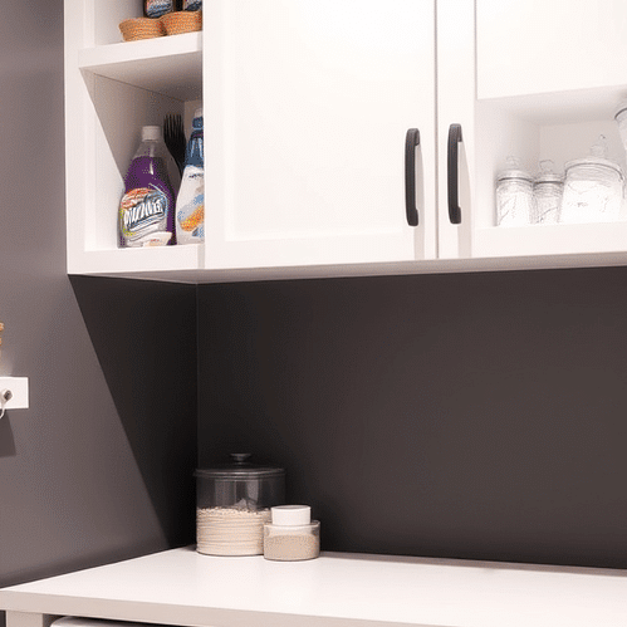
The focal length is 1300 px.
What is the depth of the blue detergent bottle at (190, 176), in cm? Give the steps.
Endpoints: (194, 108), (194, 243)
True span ≈ 24.3 cm
Apparent span = 243 - 108 = 135 px
Distance = focal length × true span / apparent span = 1300 × 24.3 / 135 = 234.0 cm
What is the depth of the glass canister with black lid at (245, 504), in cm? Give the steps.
Endpoints: (239, 452), (239, 555)
True span ≈ 19.5 cm
Apparent span = 555 - 452 = 103 px
Distance = focal length × true span / apparent span = 1300 × 19.5 / 103 = 246.1 cm
